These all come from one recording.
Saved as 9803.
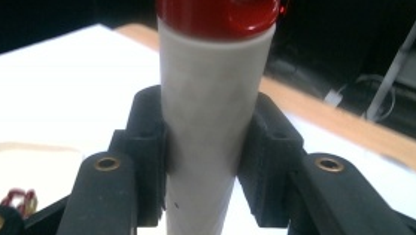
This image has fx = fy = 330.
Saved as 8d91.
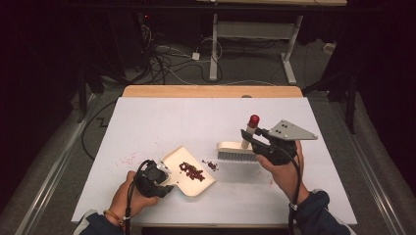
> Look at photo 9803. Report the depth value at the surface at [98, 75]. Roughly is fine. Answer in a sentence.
Seen from the camera, the surface at [98, 75] lies at a depth of 0.48 meters.
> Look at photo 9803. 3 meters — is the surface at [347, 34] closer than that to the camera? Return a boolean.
true
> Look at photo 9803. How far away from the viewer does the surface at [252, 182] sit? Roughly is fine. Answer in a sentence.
Measured from the camera, the surface at [252, 182] is 0.09 meters away.
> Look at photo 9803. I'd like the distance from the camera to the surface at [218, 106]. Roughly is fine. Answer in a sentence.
Measured from the camera, the surface at [218, 106] is 0.08 meters away.
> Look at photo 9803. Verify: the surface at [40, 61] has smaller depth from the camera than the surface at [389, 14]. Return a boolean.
true
